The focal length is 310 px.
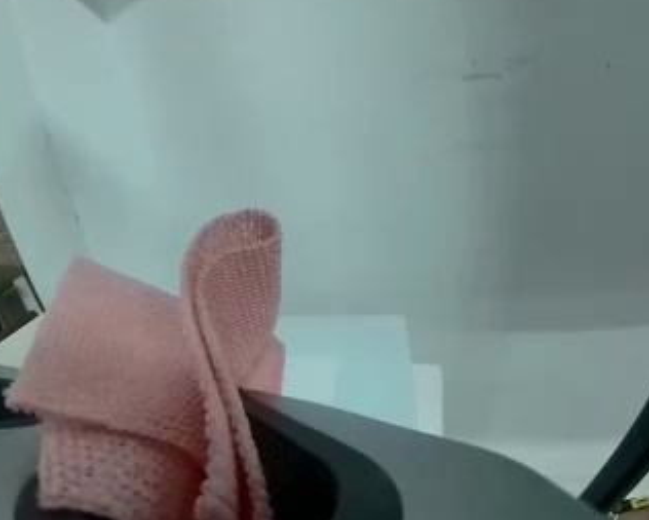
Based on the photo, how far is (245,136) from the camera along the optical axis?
453 mm

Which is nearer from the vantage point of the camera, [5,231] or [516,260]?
[516,260]

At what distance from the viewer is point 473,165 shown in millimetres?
407

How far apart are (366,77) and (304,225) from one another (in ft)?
0.783

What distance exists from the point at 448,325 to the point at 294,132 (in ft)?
1.300

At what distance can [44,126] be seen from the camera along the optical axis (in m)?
0.318

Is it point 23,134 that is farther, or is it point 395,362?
point 23,134

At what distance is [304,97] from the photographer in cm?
40.8

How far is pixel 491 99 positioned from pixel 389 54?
0.140 m

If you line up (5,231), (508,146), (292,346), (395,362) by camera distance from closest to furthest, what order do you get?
(395,362)
(292,346)
(508,146)
(5,231)

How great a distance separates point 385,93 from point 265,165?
0.205 m

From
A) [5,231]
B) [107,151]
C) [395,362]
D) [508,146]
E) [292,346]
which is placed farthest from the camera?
[5,231]

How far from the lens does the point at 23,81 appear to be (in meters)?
0.286

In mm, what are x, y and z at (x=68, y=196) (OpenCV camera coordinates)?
(-398, -99, 372)

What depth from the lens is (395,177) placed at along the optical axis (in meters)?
0.438

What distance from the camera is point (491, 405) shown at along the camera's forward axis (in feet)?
1.928

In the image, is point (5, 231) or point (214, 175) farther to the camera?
point (5, 231)

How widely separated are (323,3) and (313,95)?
4.97 inches

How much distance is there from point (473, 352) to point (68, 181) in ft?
2.412

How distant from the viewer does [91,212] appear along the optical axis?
40.8 centimetres

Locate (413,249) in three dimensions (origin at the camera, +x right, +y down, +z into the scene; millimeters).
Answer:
(135, -15, 483)

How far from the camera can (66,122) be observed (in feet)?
1.150

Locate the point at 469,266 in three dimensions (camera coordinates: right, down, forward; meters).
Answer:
(0.217, 0.011, 0.473)
